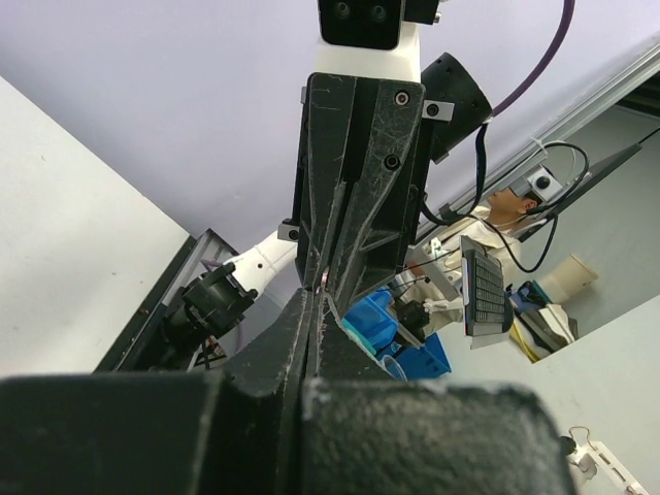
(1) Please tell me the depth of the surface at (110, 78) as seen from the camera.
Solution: Around 0.707 metres
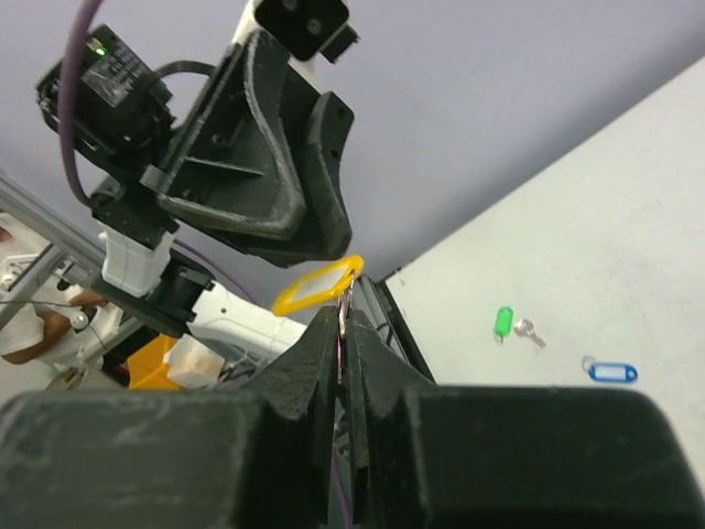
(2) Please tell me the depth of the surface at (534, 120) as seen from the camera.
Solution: Around 0.745 metres
